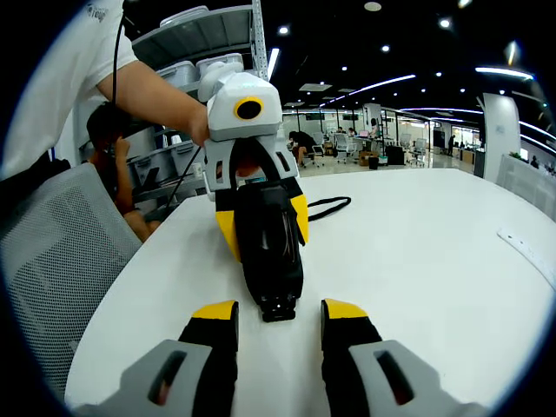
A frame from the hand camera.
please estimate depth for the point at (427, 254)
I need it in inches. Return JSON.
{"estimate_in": 6.0}
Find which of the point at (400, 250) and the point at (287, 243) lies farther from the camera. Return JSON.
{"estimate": "point at (400, 250)"}
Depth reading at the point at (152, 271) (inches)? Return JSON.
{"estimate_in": 7.0}
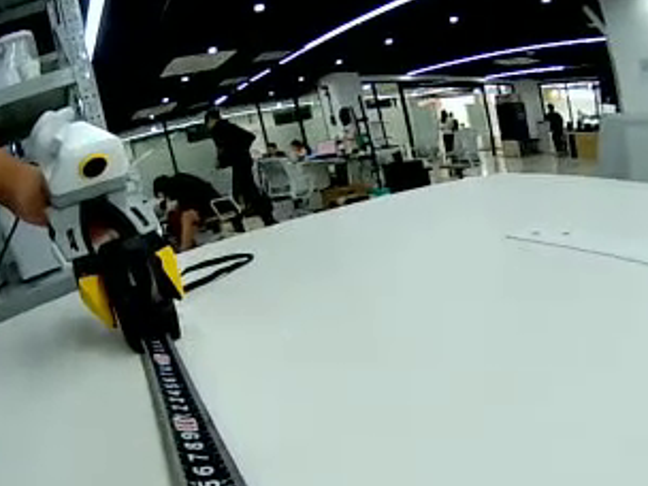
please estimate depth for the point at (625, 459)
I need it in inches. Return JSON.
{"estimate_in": 5.0}
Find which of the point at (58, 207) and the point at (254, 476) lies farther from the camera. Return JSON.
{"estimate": "point at (58, 207)"}
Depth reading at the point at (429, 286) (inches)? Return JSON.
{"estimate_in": 13.6}
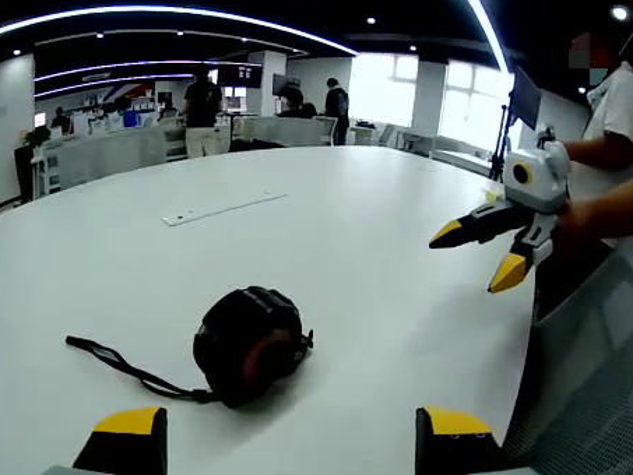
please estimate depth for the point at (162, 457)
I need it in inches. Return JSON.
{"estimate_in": 2.7}
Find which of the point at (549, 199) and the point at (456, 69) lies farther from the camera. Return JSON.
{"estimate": "point at (456, 69)"}
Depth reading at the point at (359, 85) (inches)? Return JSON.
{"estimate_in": 246.8}
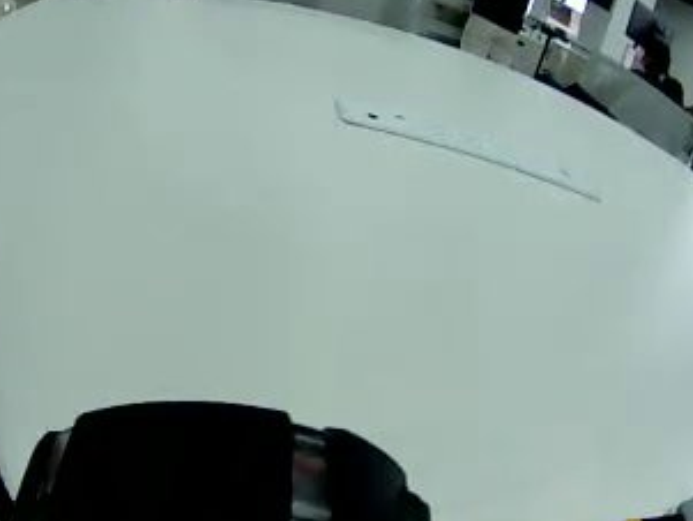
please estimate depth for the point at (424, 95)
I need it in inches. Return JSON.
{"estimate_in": 21.4}
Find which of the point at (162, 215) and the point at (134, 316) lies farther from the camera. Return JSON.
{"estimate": "point at (162, 215)"}
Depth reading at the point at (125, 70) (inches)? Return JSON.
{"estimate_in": 15.3}
